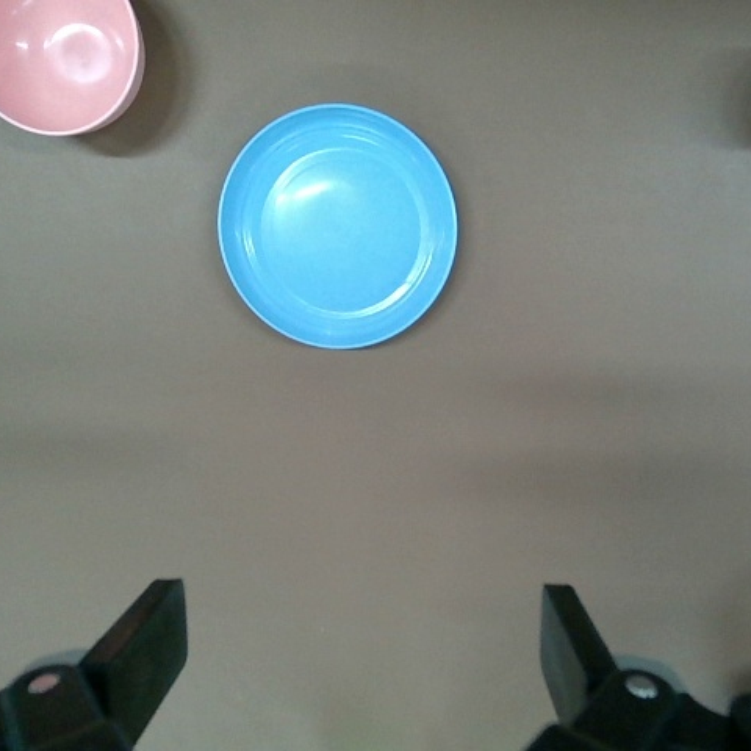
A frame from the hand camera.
<question>I'd like the distance from the camera to the blue plate. Use cm.</question>
<answer>around 52.1 centimeters</answer>
<question>Would you mind estimating how wide the blue plate is? Use cm.</question>
<answer>around 19.9 centimeters</answer>
<question>What distance is the pink bowl from the camera at? Use cm.</question>
<answer>around 48.4 centimeters</answer>
